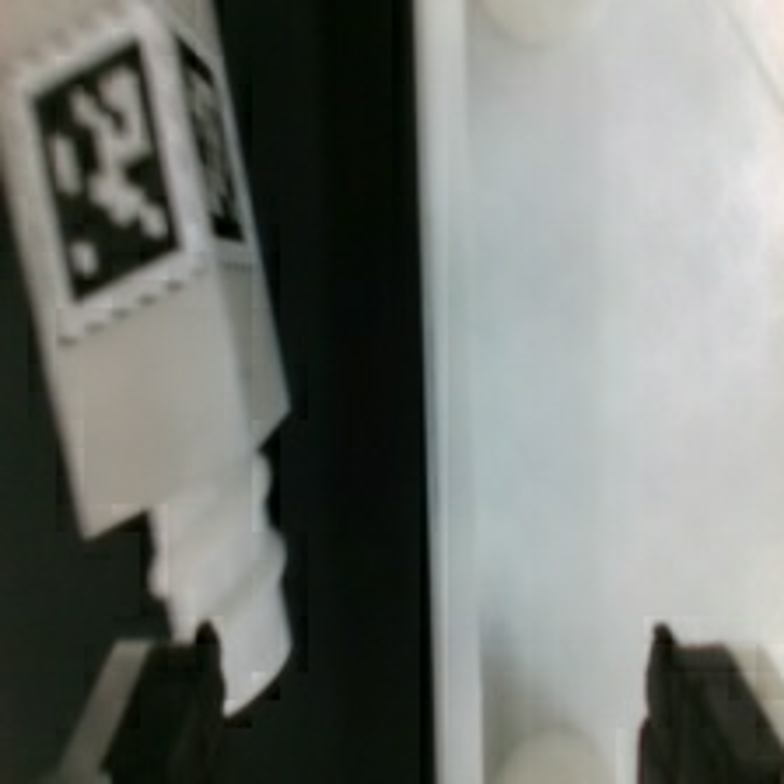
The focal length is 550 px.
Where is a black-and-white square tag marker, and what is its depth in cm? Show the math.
Location: (96, 127)
Edge pixels: (50, 182), (160, 160)
Span in pixels = √((160 - 50)² + (182 - 160)²) = 112 px
True span ≈ 1.8 cm
Depth = focal length × true span / span in pixels = 550 × 1.8 / 112 = 8.8 cm
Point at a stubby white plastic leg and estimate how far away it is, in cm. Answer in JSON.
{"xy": [218, 558], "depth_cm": 10.3}
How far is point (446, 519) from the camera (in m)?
0.121
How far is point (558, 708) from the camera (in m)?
0.124
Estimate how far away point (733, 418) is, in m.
0.119
